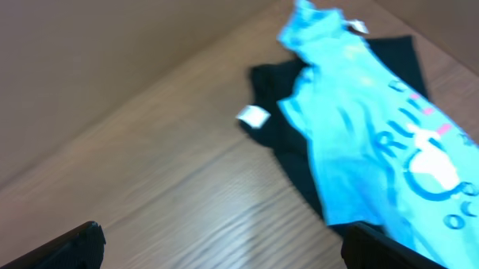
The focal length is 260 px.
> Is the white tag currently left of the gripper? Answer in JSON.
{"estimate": false}
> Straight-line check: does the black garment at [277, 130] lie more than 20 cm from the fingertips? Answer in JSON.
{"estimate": true}
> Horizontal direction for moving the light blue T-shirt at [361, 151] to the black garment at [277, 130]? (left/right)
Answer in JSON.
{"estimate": "left"}
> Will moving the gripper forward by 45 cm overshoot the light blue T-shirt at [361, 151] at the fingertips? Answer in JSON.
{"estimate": true}
